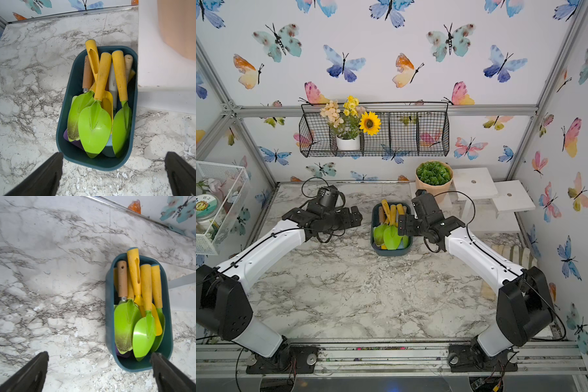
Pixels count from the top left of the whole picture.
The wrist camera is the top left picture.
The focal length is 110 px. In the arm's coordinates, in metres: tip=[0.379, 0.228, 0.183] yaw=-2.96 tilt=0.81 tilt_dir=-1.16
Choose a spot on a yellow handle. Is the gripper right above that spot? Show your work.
Yellow handle: pixel (103, 76)
Going straight down, the gripper lands at: (126, 147)
Gap right in the image ≈ -0.041 m
Gap up in the image ≈ 0.130 m
Image right, in the arm's axes = (cos(yaw), sin(yaw)) = (cos(-2.96), sin(-2.96)) = (-0.984, -0.181)
Image up, in the arm's axes = (-sin(yaw), cos(yaw)) = (0.181, -0.984)
Move = gap right · image right + gap up · image up = -0.041 · (-0.984, -0.181) + 0.130 · (0.181, -0.984) = (0.064, -0.120) m
Goal = tip + move = (0.379, 0.228) + (0.064, -0.120) = (0.443, 0.108) m
Length of the move = √(0.064² + (-0.120)²) = 0.136 m
Lined up (within 0.02 m)? 0.136 ≥ 0.02, so no
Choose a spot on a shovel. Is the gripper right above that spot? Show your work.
Shovel: pixel (94, 125)
Going straight down, the gripper lands at: (126, 147)
Gap right in the image ≈ -0.056 m
Gap up in the image ≈ 0.036 m
Image right, in the arm's axes = (cos(yaw), sin(yaw)) = (cos(-2.96), sin(-2.96)) = (-0.984, -0.181)
Image up, in the arm's axes = (-sin(yaw), cos(yaw)) = (0.181, -0.984)
Move = gap right · image right + gap up · image up = -0.056 · (-0.984, -0.181) + 0.036 · (0.181, -0.984) = (0.062, -0.025) m
Goal = tip + move = (0.379, 0.228) + (0.062, -0.025) = (0.441, 0.203) m
Length of the move = √(0.062² + (-0.025)²) = 0.067 m
Lined up (within 0.02 m)? 0.067 ≥ 0.02, so no
